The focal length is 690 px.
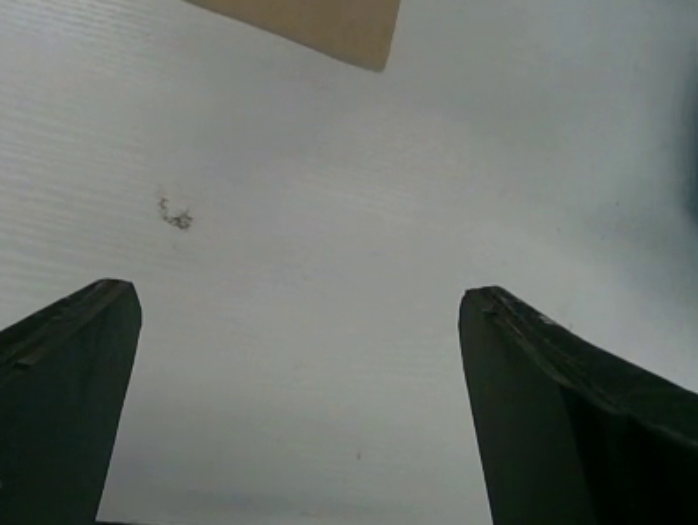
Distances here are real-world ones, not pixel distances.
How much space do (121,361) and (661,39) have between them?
347 millimetres

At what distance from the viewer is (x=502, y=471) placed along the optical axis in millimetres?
121

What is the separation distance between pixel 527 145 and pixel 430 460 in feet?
0.55

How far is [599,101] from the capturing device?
14.36 inches

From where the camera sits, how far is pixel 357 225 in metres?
0.33

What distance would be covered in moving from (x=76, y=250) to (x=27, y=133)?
0.05 metres

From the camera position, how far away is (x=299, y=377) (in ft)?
1.09

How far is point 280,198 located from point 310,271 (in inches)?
1.46

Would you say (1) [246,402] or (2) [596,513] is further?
(1) [246,402]

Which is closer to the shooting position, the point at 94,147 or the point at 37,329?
the point at 37,329

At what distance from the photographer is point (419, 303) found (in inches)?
13.65

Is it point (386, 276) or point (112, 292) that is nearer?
point (112, 292)

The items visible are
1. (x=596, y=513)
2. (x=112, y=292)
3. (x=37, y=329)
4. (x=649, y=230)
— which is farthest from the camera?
(x=649, y=230)

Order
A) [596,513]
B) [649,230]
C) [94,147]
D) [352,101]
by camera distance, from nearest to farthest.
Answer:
[596,513]
[94,147]
[352,101]
[649,230]

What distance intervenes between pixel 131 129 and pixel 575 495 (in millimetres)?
253

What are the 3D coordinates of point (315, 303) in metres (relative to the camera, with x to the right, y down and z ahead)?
(-0.016, 0.019, 0.329)

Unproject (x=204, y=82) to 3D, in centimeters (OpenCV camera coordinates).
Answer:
(-6.4, -8.0, 29.9)

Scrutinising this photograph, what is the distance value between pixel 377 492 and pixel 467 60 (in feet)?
0.72

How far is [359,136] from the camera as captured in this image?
1.067 feet

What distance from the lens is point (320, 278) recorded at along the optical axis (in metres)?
0.33

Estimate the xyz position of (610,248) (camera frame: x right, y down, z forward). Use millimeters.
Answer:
(141, -8, 379)

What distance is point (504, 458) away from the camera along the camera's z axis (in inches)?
4.69

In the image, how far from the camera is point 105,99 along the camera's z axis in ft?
0.94
